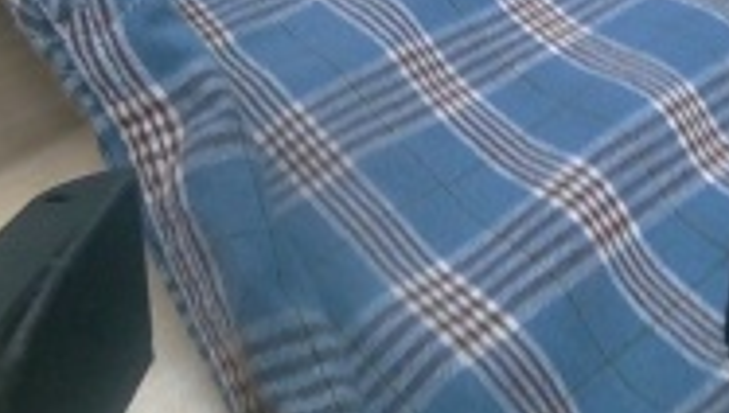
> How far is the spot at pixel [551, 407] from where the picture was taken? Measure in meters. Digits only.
0.141
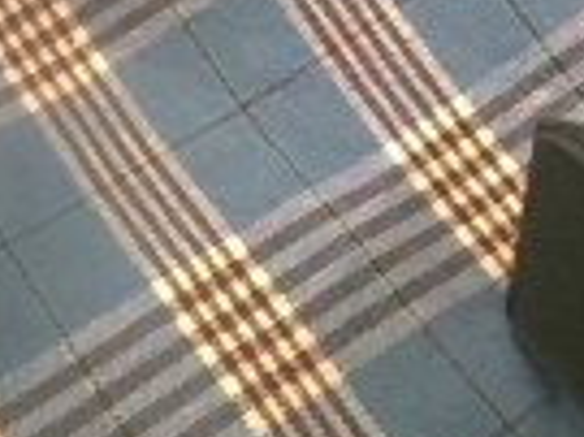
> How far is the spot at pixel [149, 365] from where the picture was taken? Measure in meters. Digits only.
0.097
